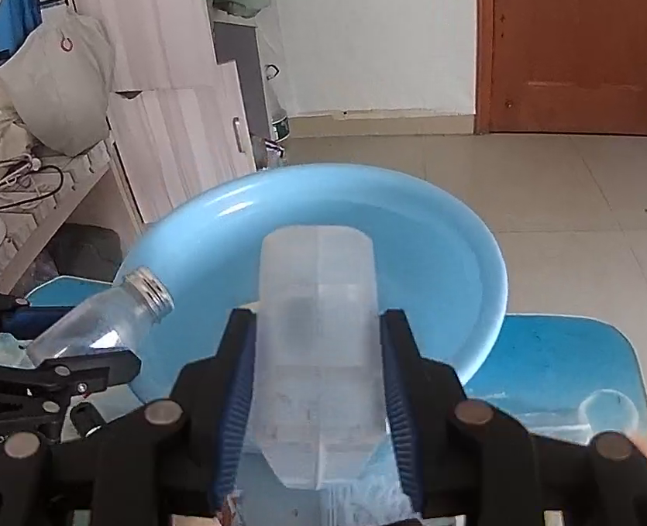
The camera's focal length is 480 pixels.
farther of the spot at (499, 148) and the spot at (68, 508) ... spot at (499, 148)
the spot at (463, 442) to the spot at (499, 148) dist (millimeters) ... 1667
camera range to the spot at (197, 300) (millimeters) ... 357
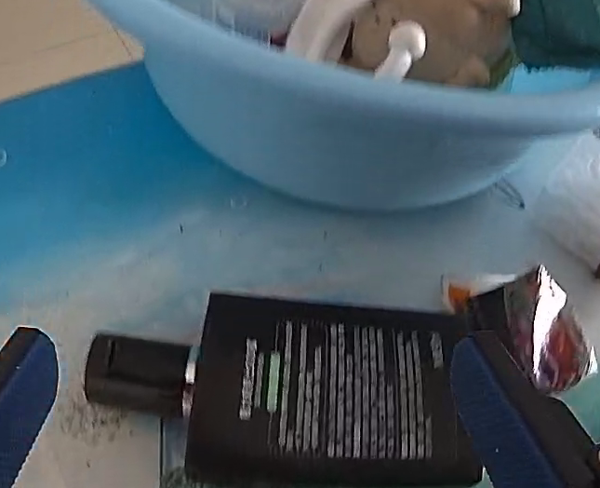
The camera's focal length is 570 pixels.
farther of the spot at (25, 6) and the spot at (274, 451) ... spot at (25, 6)
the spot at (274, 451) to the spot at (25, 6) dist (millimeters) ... 1276
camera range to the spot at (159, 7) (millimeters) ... 139
